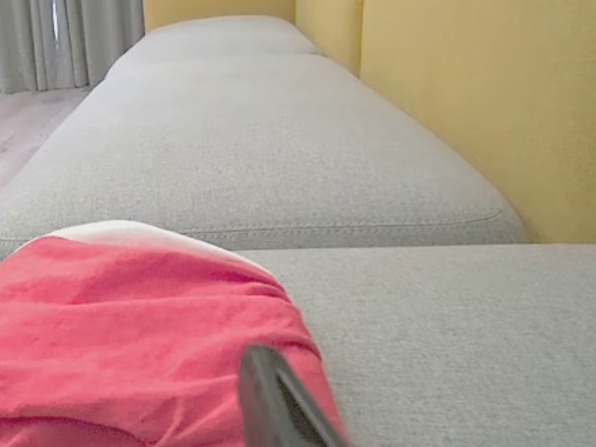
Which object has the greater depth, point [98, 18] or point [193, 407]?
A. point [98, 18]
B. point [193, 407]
A
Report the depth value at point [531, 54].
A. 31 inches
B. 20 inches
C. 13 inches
A
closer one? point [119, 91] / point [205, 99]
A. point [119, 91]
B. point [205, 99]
B
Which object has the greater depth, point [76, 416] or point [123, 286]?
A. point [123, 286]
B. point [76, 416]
A
